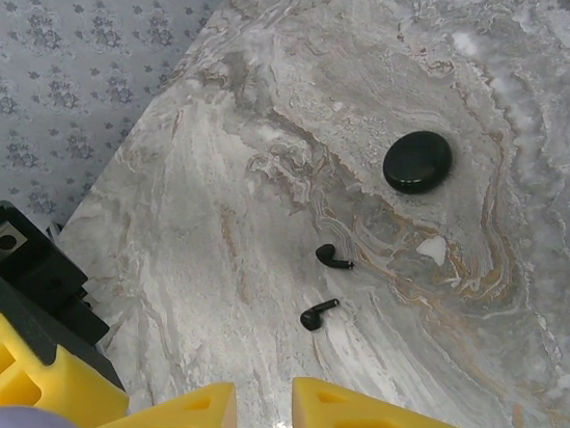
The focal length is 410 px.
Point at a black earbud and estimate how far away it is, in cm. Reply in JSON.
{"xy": [311, 319], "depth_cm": 30.7}
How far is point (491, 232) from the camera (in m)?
0.260
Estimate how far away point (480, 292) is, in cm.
25.1
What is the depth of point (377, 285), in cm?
29.4
